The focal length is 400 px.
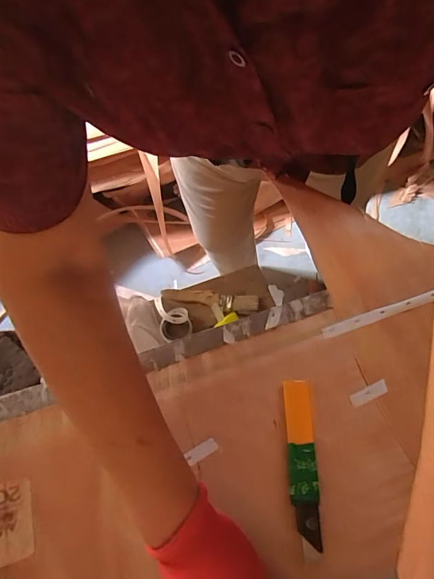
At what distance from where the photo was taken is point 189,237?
137.5cm

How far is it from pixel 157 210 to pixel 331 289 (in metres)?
0.793

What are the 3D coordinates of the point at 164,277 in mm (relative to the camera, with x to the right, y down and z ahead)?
(-179, -44, 1364)

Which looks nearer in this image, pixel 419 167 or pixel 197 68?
pixel 197 68

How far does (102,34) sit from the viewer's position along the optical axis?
218 mm

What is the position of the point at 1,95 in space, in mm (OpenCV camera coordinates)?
(-123, -111, 224)

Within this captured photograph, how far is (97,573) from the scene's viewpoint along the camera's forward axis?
1.299ft

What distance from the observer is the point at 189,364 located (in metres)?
0.470

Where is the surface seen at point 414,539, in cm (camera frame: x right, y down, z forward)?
(14.2, 17.8, 29.2)

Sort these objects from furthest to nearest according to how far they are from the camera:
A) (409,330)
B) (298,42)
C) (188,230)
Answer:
1. (188,230)
2. (409,330)
3. (298,42)

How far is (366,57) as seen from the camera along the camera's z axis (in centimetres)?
21.9

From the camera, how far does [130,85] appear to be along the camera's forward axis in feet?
0.832

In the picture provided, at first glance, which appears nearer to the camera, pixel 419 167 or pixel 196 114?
pixel 196 114

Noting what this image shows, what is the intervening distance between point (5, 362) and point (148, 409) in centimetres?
40.5

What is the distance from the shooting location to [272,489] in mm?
414

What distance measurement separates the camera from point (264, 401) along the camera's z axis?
1.463 ft

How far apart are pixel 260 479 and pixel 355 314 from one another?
207 millimetres

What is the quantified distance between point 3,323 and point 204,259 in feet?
2.257

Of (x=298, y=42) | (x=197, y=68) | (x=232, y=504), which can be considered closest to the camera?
(x=298, y=42)

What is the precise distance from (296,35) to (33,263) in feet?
0.801

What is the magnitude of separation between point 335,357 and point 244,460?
0.149m

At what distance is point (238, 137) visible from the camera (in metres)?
0.317

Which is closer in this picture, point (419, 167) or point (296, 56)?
point (296, 56)
